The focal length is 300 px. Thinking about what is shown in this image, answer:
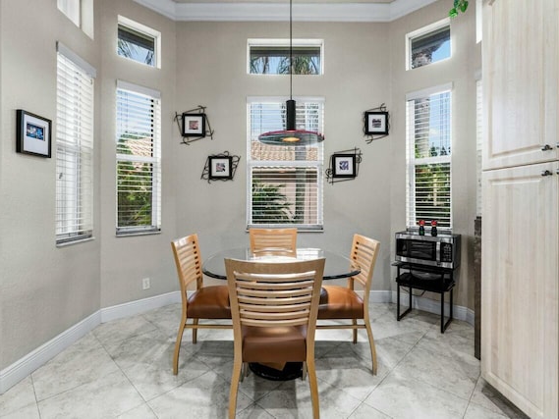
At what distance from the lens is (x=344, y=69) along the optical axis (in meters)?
3.75

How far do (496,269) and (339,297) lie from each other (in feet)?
3.43

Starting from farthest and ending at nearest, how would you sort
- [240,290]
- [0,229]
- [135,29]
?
[135,29]
[0,229]
[240,290]

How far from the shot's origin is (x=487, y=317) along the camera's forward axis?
191 cm

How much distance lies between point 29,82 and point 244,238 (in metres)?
2.48

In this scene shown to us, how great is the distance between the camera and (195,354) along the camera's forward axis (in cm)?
248

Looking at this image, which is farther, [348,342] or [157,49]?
[157,49]

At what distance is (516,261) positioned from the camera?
1.70 meters

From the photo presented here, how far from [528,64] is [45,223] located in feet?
11.3

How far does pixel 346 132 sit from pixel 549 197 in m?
2.47

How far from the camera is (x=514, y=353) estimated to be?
1715 millimetres

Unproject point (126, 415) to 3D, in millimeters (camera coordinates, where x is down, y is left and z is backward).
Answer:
(1232, 916, -1786)

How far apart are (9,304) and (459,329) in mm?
3843

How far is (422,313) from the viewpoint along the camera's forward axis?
343 cm

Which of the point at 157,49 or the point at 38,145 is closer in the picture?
the point at 38,145

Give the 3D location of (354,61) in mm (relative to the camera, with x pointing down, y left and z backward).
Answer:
(-1856, -933, -3748)

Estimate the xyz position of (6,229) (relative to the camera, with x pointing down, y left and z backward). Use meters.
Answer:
(0.13, 1.87, -2.05)

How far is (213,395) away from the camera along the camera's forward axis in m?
1.96

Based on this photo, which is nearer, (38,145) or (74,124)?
(38,145)

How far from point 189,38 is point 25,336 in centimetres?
349

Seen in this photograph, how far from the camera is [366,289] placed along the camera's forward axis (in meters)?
2.19

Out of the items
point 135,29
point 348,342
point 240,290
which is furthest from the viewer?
point 135,29

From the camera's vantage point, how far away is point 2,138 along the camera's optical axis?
2.02m
